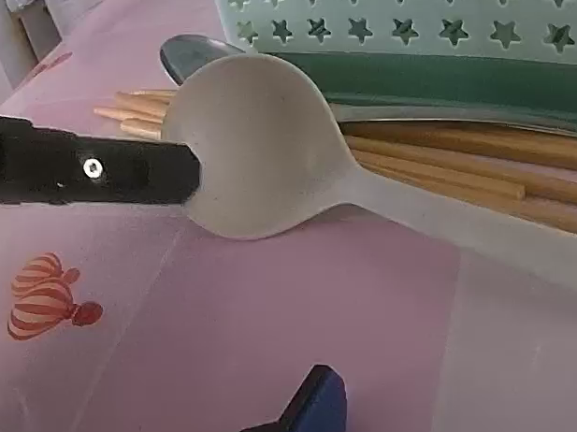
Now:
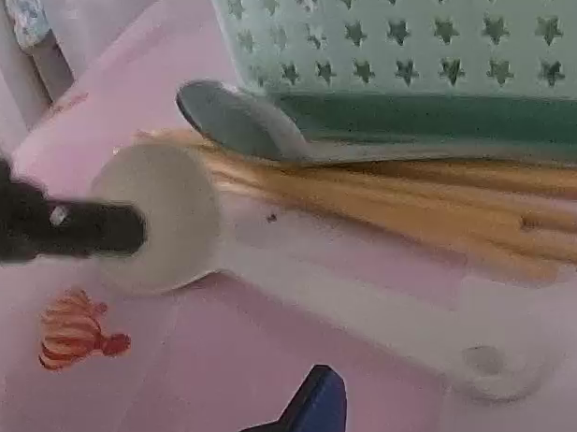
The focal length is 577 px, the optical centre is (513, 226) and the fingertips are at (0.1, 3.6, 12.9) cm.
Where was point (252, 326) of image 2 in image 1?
[233, 298]
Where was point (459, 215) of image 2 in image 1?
[457, 184]
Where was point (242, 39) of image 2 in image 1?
out of view
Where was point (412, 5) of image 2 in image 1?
out of view
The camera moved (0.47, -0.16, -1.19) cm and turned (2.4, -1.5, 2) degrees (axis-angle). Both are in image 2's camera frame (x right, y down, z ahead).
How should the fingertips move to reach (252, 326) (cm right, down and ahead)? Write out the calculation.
Same point in image 1: (233, 298)
Lens distortion: too large to triangulate
Depth ~ 16.4 cm
Right of the camera ~ -8.1 cm
Down from the camera ~ 3.1 cm
Offset = (right, down, depth) - fingertips = (-8.1, 3.1, 16.4) - (0.1, 3.6, 12.9) = (-8.2, -0.5, 3.5) cm
Between the fingers? no
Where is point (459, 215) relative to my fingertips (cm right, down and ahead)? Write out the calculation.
Same point in image 1: (457, 184)
Lens distortion: small
Corrected for the turn = (457, 184) rotated by (-2.4, 1.5, -2) degrees = (471, 210)
Disparity in x = 471 - 459 = 12 px
Pixels from centre = 471 - 513 = -42 px
Depth = (focal length * move right - pixels from centre * move ahead) / disparity = (577 * 0.47 - (-42) * (-1.19)) / 12 = (271.19 - 49.98) / 12 = 221.21 / 12 = 18.4 cm
Right of the camera = (x - centre x) * depth / focal length = (459 - 513) * 18.4 / 577 = -1.7 cm
Down from the camera = (y - centre y) * depth / focal length = (215 - 226) * 18.4 / 577 = -0.4 cm
Offset = (right, down, depth) - fingertips = (-1.7, -0.4, 18.4) - (0.1, 3.6, 12.9) = (-1.8, -4.0, 5.5) cm
Between the fingers? no
